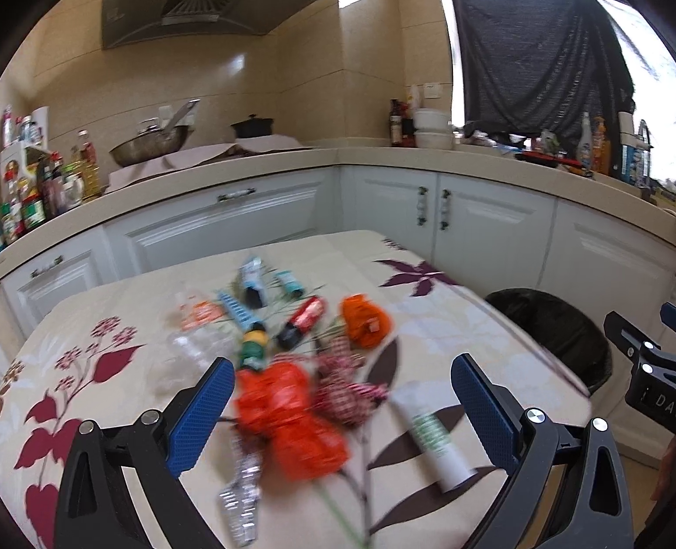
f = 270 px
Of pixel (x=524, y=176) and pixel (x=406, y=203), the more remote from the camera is pixel (x=406, y=203).
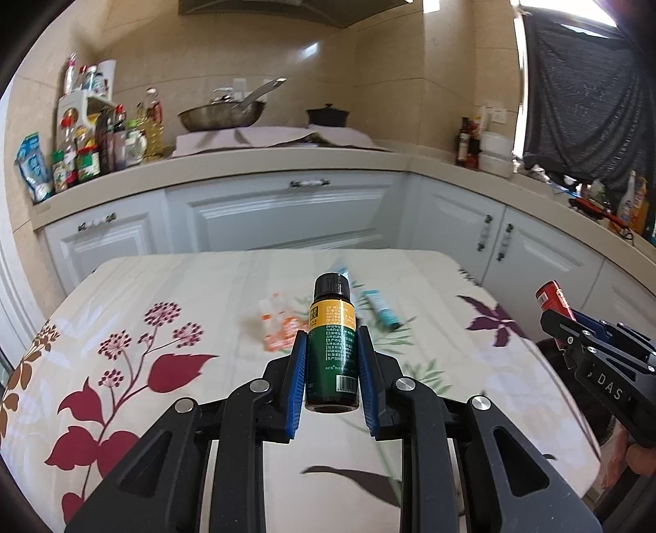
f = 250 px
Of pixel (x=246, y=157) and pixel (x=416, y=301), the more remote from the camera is pixel (x=246, y=157).
